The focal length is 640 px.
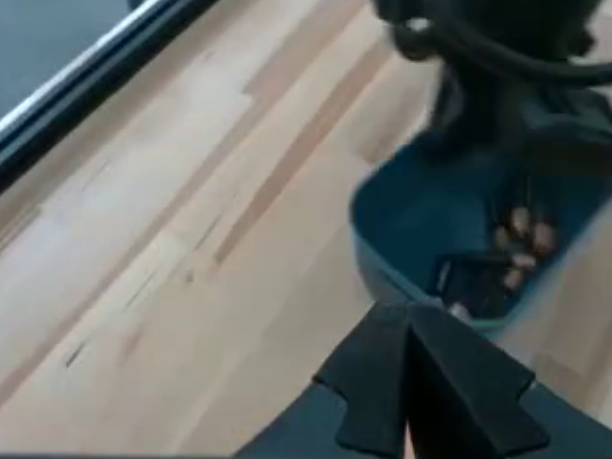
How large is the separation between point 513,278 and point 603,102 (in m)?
0.127

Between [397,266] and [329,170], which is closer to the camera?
[397,266]

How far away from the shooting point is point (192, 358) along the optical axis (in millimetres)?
345

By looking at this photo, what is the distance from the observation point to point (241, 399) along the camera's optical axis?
33.3 centimetres

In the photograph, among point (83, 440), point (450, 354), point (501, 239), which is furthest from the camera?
point (501, 239)

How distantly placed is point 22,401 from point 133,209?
12.3cm

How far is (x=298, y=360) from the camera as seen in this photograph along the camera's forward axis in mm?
344

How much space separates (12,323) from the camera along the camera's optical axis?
35.4 centimetres

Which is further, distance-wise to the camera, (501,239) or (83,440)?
(501,239)

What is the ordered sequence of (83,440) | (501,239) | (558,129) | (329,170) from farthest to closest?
1. (329,170)
2. (501,239)
3. (83,440)
4. (558,129)

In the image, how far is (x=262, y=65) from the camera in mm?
459

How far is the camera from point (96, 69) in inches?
17.19

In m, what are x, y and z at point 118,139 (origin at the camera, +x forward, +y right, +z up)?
(0.421, -0.121, 0.059)

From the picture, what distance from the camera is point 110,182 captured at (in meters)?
0.403

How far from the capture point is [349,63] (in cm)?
46.2

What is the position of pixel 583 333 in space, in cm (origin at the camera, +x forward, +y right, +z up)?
(35.2, 15.9, -5.9)

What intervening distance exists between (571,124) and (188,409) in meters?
0.230

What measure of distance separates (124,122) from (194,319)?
0.503 ft

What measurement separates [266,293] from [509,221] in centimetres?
14.4

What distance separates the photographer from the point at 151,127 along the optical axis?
0.426 meters

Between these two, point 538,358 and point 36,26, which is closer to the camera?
point 538,358

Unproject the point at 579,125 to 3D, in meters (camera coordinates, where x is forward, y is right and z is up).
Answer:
(0.232, 0.104, 0.039)

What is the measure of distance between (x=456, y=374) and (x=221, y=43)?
430mm
